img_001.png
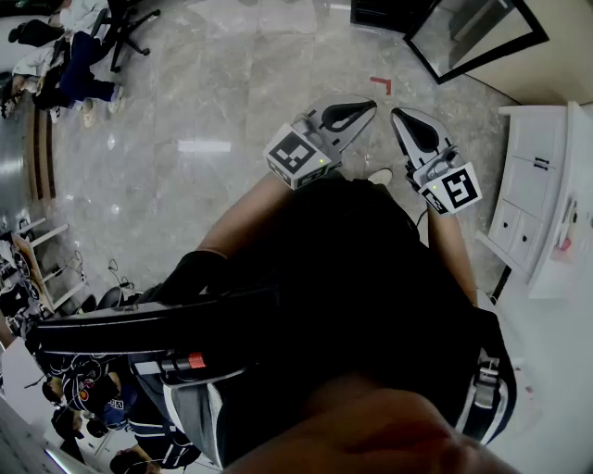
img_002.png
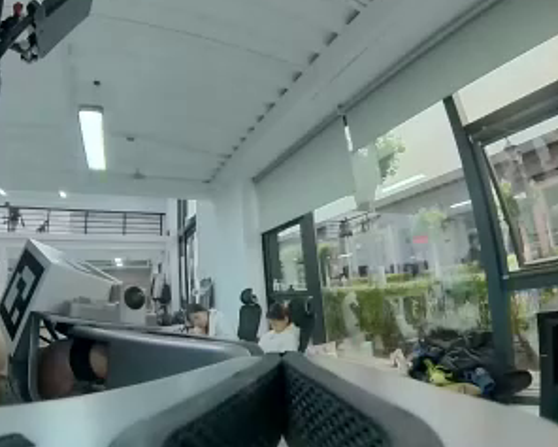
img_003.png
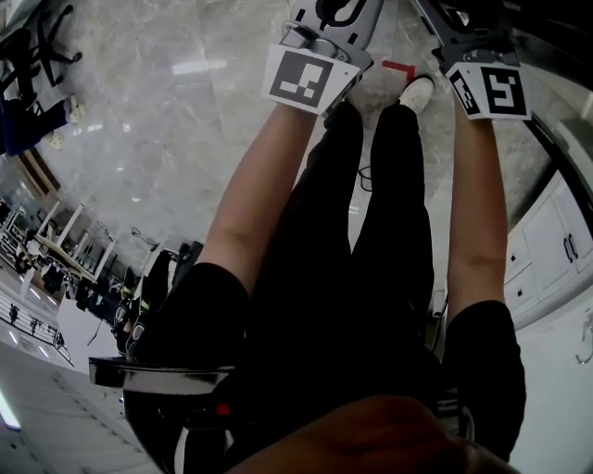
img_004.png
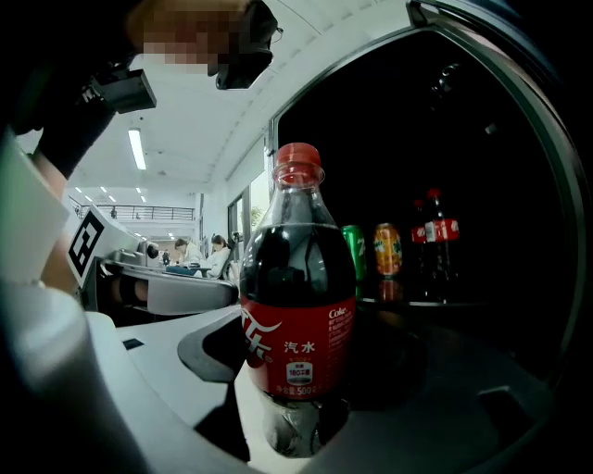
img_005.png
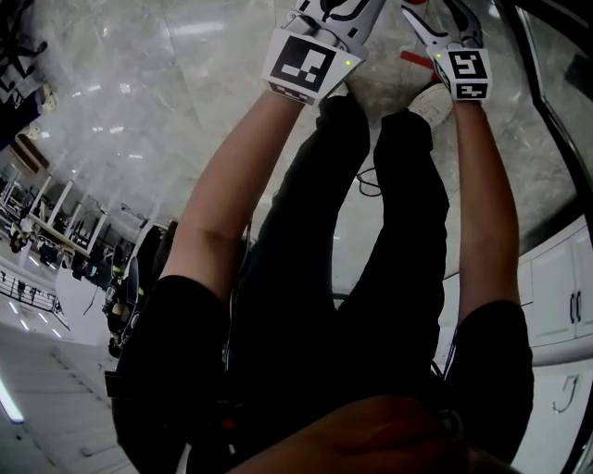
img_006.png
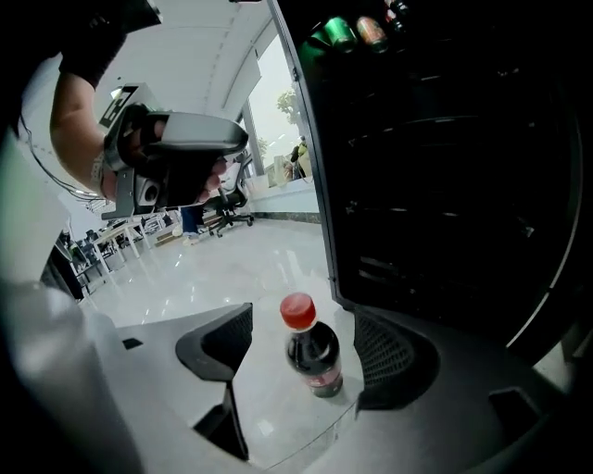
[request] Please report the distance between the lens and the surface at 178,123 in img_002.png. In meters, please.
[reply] 2.77 m.
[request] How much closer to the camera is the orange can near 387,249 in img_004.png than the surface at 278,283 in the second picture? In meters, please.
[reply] 3.04 m.
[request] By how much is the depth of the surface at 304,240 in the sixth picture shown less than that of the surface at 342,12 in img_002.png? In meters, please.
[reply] 0.74 m.
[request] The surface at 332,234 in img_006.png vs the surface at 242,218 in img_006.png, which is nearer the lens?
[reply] The surface at 332,234 in img_006.png.
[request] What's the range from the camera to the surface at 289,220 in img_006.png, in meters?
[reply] 1.54 m.
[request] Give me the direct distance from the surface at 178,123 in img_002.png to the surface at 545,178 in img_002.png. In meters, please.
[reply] 3.04 m.
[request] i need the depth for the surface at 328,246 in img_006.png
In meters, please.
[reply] 0.29 m.
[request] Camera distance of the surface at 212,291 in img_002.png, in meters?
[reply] 4.35 m.
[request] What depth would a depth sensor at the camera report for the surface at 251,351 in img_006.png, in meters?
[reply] 0.27 m.
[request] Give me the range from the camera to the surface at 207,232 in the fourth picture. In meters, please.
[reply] 3.47 m.
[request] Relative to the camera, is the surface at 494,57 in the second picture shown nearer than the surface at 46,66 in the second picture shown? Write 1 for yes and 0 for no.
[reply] 1
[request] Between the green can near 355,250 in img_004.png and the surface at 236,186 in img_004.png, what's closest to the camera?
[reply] The green can near 355,250 in img_004.png.
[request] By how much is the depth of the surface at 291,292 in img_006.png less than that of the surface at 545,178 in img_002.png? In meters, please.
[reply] 0.66 m.
